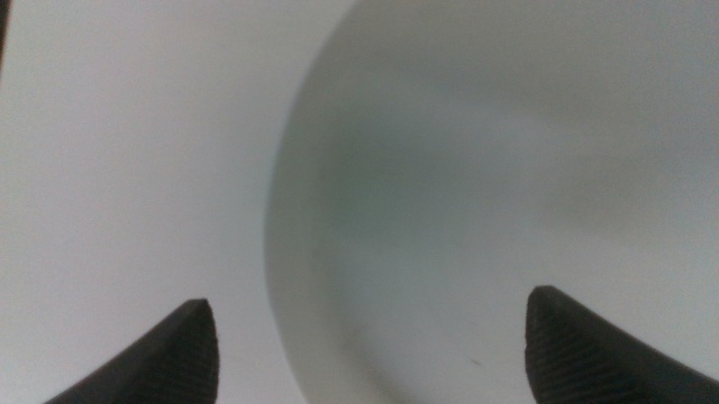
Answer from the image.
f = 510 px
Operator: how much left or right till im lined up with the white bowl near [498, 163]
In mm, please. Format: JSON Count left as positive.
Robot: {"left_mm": -36}
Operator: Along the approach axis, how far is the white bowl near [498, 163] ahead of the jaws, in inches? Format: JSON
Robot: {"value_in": 1.7}
